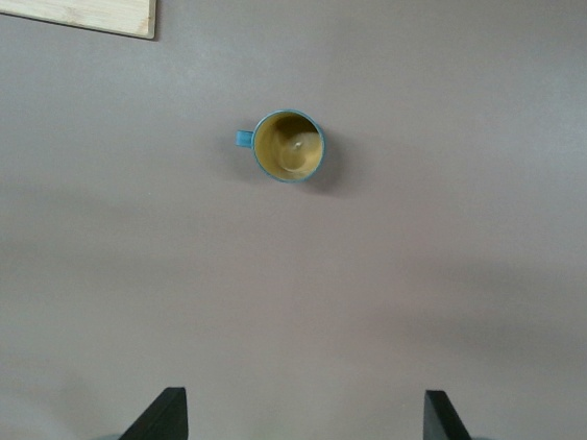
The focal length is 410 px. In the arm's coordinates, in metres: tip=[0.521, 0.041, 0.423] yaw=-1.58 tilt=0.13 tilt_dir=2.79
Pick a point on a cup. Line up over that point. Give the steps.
Cup: at (289, 146)
Where the gripper would land: (338, 222)
Offset right in the image ≈ -0.066 m
Offset up in the image ≈ 0.107 m
Image right, in the arm's axes = (cos(yaw), sin(yaw)) = (cos(-1.58), sin(-1.58)) = (-0.009, -1.000)
Image up, in the arm's axes = (-sin(yaw), cos(yaw)) = (1.000, -0.009)
Move = offset right * image right + offset up * image up = -0.066 * (-0.009, -1.000) + 0.107 * (1.000, -0.009) = (0.108, 0.065) m
Target = tip + move = (0.521, 0.041) + (0.108, 0.065) = (0.629, 0.106) m
Length of the move = sqrt(0.108^2 + 0.065^2) = 0.126 m
Already lined up (within 0.02 m)? 0.126 >= 0.02, so no
